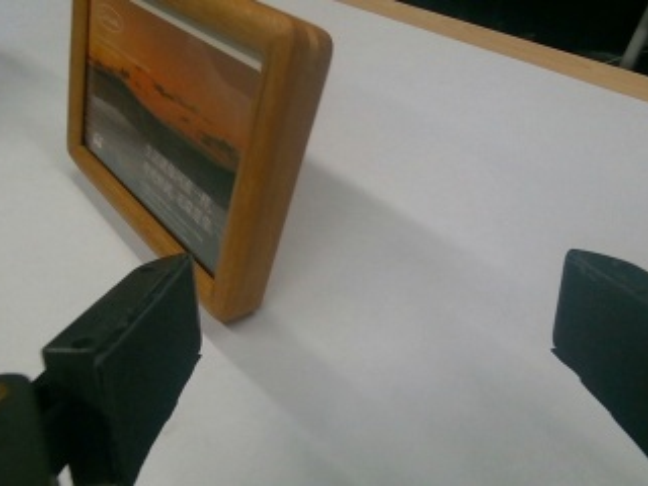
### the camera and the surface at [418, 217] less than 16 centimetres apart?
No.

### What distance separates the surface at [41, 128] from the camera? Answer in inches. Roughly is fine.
I'd say 12 inches.

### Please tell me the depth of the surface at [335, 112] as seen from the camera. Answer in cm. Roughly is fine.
Estimated at 32 centimetres.

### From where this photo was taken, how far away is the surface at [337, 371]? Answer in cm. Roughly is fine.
Looks like 18 centimetres.

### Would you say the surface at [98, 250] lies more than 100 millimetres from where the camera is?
Yes.

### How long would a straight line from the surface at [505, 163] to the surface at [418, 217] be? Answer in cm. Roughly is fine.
That's roughly 8 centimetres.

